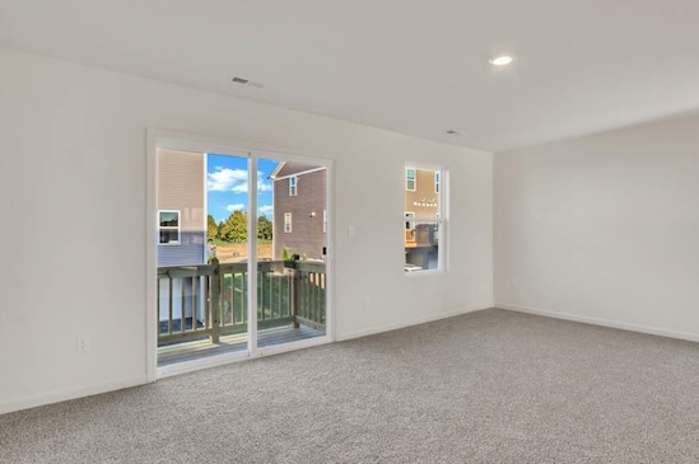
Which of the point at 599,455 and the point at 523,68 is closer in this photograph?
the point at 599,455

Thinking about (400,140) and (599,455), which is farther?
(400,140)

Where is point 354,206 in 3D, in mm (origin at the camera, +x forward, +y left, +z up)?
(4715, -64, 294)

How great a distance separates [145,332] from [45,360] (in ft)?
2.13

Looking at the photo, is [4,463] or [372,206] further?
[372,206]

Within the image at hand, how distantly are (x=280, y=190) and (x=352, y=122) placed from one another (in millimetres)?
1188

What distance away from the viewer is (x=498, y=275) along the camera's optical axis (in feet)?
20.8

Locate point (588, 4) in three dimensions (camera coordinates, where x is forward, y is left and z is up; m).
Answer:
(2.16, -1.29, 1.23)

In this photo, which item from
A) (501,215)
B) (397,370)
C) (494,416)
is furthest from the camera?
(501,215)

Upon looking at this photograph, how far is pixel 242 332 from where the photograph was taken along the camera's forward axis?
13.6ft

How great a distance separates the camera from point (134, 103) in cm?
334

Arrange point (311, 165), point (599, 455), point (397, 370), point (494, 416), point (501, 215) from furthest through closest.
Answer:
point (501, 215)
point (311, 165)
point (397, 370)
point (494, 416)
point (599, 455)

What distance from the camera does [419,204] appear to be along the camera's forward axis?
218 inches

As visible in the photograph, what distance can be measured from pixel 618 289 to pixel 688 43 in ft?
10.8

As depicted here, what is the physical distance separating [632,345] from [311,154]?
157 inches

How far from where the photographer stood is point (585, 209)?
17.3ft

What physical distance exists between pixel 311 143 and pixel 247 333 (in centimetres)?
206

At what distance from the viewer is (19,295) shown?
2.90 metres

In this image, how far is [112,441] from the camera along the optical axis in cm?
244

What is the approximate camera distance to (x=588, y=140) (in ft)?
17.2

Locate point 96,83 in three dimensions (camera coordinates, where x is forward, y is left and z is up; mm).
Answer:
(3179, 1911, 1126)

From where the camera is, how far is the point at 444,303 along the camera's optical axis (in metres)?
5.70

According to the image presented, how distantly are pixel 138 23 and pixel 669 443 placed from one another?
3974 mm
